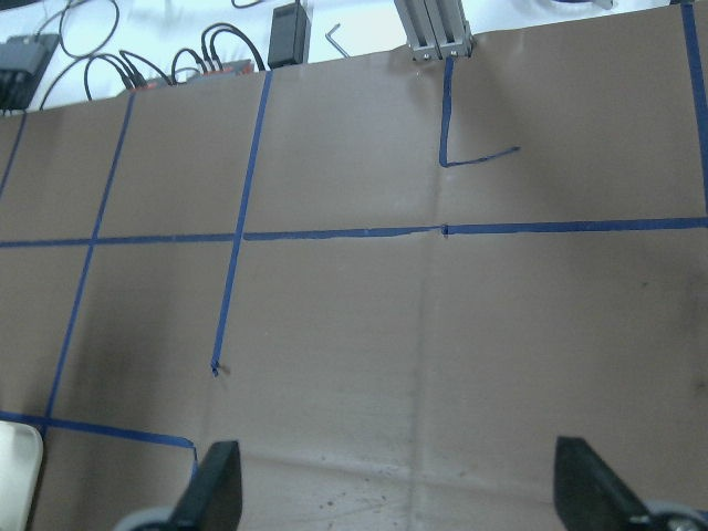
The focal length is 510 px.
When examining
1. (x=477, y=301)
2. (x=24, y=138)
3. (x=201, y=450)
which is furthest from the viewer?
(x=24, y=138)

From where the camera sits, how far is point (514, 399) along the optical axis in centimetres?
45.6

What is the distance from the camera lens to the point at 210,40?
83.7cm

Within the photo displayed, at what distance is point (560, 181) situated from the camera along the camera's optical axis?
50.2 cm

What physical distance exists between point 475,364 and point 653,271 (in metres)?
0.175

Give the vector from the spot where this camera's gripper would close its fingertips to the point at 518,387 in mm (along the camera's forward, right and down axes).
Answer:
(299, 133, 51)

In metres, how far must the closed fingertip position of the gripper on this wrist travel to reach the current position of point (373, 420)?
0.349

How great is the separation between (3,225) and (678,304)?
0.905m

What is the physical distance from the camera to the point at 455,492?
1.480 feet

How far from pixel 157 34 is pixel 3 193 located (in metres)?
0.379

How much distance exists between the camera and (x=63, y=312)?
0.694m

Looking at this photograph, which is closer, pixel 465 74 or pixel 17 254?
pixel 465 74

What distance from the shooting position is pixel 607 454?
1.373ft

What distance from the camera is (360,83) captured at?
62.6cm

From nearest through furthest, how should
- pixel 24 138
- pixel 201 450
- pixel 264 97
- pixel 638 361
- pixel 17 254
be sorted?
pixel 638 361 → pixel 201 450 → pixel 264 97 → pixel 17 254 → pixel 24 138

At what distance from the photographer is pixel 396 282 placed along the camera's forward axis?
53.1 centimetres

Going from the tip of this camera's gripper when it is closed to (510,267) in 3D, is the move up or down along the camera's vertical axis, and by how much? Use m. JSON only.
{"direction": "up", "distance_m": 0.056}

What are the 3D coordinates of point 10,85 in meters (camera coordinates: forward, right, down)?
(1.012, -0.685, -0.357)

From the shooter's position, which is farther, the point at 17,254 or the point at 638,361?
the point at 17,254

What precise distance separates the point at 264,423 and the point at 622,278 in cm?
37.4

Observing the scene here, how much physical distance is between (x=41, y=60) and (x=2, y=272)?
48.6 centimetres

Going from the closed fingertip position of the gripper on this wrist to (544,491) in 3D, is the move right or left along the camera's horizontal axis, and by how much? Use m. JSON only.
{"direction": "right", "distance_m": 0.145}

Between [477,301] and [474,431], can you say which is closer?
[474,431]

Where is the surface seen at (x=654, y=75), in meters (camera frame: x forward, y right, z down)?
(0.500, 0.291, -0.185)

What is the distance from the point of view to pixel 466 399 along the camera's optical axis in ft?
1.546

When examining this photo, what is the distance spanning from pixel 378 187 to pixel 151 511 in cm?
42.8

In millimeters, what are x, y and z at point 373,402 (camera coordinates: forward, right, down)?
(502, 17, 133)
